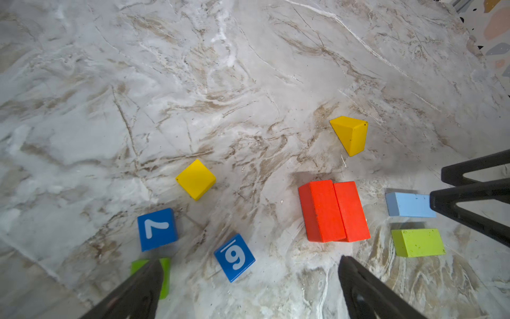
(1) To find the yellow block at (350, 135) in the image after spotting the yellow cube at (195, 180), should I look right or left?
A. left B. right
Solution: B
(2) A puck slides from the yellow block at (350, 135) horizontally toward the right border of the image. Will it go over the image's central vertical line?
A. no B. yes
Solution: A
